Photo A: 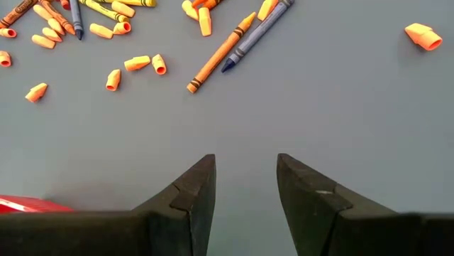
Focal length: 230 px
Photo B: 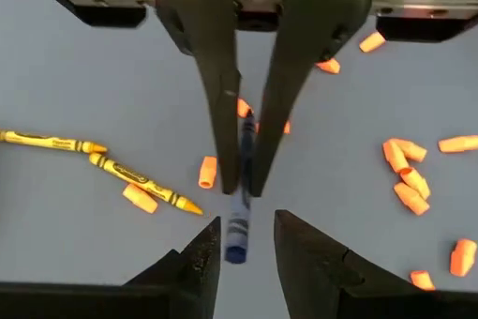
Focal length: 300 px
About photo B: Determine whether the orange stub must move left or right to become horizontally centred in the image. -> Left.
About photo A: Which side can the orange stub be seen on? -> Right.
